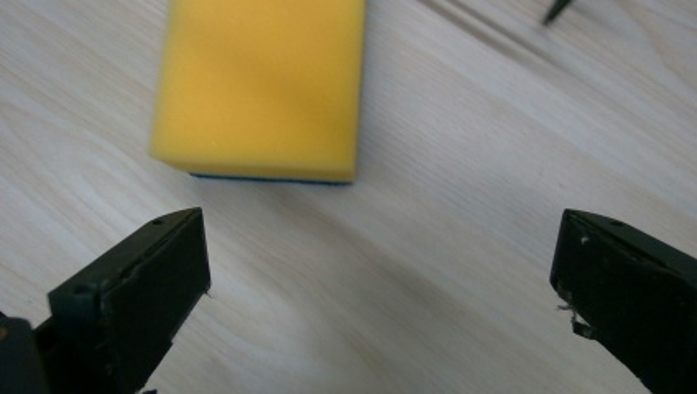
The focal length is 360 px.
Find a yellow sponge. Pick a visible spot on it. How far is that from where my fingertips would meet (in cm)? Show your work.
Where the fingertips would meet: pixel (375, 224), depth ≈ 11.2 cm
Yellow sponge: pixel (257, 110), depth ≈ 11.5 cm
Forward = object depth − fingertip depth = 11.5 − 11.2 = 0.3 cm
Right of the fingertips ≈ -3.8 cm
Down from the fingertips ≈ -3.6 cm
Straight-line distance = √(forward² + right² + down²) = √(0.3² + (-3.8)² + (-3.6)²) = 5.2 cm
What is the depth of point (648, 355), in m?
0.065
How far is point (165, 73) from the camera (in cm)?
12.0
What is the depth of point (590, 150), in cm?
15.1
